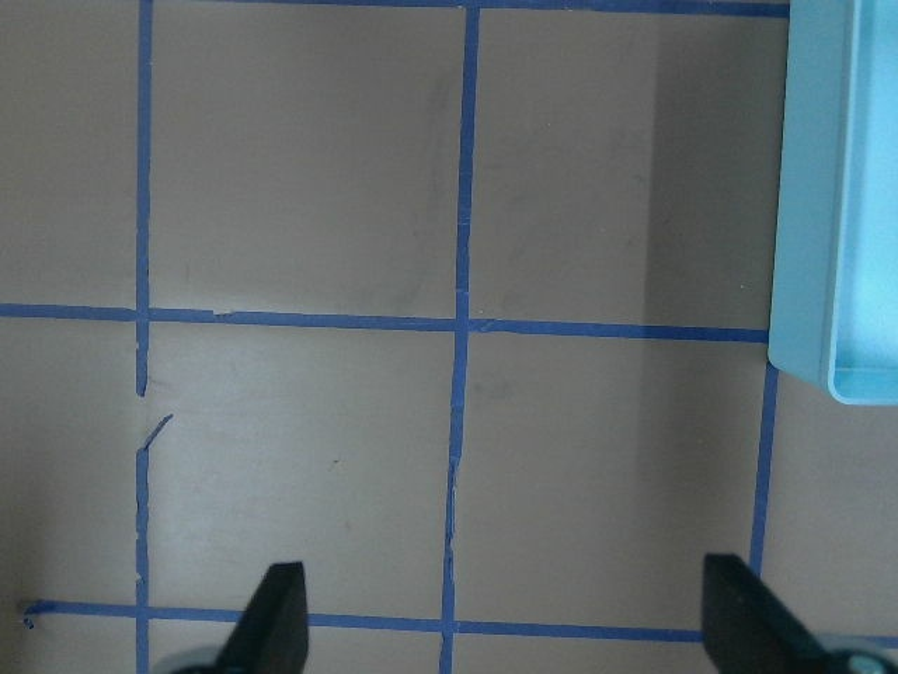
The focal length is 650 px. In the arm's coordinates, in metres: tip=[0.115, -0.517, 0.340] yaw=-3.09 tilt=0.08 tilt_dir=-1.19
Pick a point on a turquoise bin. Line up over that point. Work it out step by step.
Turquoise bin: pixel (834, 315)
Going straight down, the gripper lands at: (480, 402)
Gap right in the image ≈ 0.216 m
Gap up in the image ≈ 0.064 m
Image right, in the arm's axes = (cos(yaw), sin(yaw)) = (cos(-3.09), sin(-3.09)) = (-0.999, -0.052)
Image up, in the arm's axes = (-sin(yaw), cos(yaw)) = (0.052, -0.999)
Move = gap right × image right + gap up × image up = 0.216 × (-0.999, -0.052) + 0.064 × (0.052, -0.999) = (-0.212, -0.075) m
Target = tip + move = (0.115, -0.517) + (-0.212, -0.075) = (-0.097, -0.592) m
Distance to move = √((-0.212)² + (-0.075)²) = 0.225 m
Lined up before moving (within 0.02 m)? 0.225 ≥ 0.02, so no
